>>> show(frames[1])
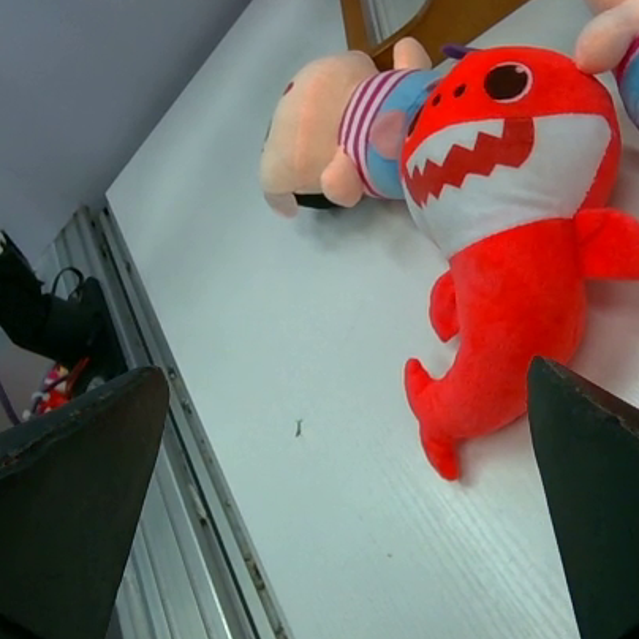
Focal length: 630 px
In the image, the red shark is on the right.
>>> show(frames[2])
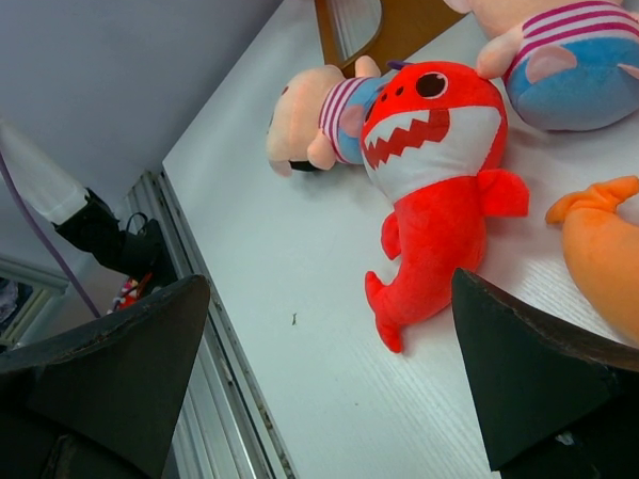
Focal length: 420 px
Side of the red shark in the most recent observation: right.
